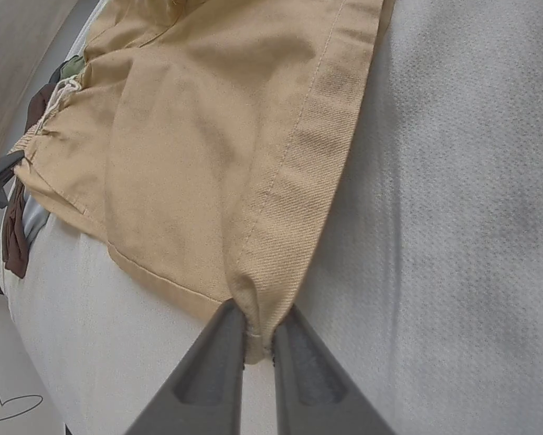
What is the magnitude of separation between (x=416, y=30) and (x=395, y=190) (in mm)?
76

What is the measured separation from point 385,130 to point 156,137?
0.142 m

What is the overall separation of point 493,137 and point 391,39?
0.065 metres

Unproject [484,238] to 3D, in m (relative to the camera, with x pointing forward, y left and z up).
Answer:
(0.077, -0.069, -0.010)

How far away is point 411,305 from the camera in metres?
0.087

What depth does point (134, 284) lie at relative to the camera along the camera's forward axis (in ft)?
0.594

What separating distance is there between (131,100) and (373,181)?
18.9 cm

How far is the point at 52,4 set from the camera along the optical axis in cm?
65.4

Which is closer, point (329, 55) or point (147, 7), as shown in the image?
point (329, 55)

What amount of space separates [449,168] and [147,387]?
0.196 metres

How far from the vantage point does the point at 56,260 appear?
0.294 m

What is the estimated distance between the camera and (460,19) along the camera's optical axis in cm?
8.5

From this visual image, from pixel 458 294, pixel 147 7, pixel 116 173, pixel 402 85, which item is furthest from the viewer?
pixel 147 7

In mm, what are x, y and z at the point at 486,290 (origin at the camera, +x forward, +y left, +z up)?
(74, -67, -26)

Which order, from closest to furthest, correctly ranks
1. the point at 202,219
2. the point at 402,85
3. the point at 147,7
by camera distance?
the point at 402,85 < the point at 202,219 < the point at 147,7

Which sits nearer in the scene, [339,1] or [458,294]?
[458,294]

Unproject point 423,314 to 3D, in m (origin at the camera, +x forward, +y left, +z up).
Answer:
(0.085, -0.050, -0.034)

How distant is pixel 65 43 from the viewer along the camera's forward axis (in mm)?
737

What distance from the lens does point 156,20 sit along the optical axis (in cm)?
20.5

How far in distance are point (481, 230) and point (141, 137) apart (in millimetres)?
196

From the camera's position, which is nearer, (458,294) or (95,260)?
(458,294)

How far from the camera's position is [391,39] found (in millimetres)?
103

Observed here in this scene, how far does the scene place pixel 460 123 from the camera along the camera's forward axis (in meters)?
0.086
